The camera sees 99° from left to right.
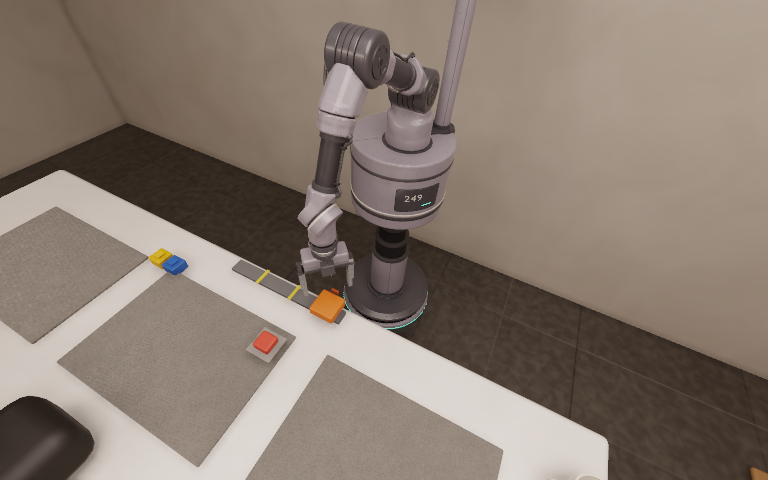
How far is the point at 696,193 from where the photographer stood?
4.335ft

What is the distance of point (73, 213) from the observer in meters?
1.189

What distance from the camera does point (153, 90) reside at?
98.84 inches

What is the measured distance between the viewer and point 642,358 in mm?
1746

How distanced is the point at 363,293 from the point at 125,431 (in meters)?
0.989

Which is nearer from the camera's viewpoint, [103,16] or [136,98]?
[103,16]

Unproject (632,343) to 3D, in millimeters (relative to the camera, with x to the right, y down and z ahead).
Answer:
(1348, 561, 1802)

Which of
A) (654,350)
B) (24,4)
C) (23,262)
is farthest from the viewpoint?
(24,4)

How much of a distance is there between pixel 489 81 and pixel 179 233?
1349 millimetres

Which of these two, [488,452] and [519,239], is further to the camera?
[519,239]

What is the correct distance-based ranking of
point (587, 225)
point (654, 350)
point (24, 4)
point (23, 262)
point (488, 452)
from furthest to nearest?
point (24, 4), point (654, 350), point (587, 225), point (23, 262), point (488, 452)

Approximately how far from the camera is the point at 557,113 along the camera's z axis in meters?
1.365

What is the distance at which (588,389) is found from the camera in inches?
63.65

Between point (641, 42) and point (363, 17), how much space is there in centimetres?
106.9

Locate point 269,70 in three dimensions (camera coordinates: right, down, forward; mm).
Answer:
(-653, -966, 1894)

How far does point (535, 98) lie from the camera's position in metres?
1.366

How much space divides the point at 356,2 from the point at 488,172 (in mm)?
976

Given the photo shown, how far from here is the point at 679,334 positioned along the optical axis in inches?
69.89

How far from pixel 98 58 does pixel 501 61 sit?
3028mm

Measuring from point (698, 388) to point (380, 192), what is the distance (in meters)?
1.913

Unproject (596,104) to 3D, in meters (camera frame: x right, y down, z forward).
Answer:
(0.821, -0.523, 1.283)

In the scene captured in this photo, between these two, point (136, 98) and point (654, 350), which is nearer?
point (654, 350)

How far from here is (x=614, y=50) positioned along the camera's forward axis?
115.8 cm
